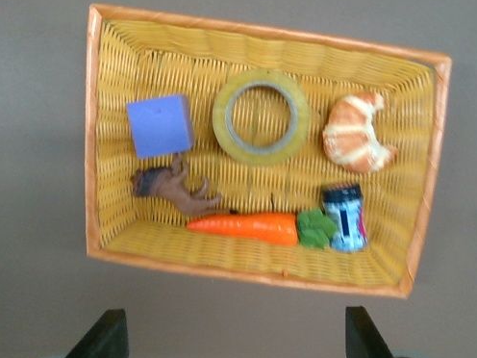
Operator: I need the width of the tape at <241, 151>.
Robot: About 109mm across.
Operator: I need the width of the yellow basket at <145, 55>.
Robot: Best guess: 392mm.
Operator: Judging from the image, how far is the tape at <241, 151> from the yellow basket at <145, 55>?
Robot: It comes to 166mm.
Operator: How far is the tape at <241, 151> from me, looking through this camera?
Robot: That's 429mm.
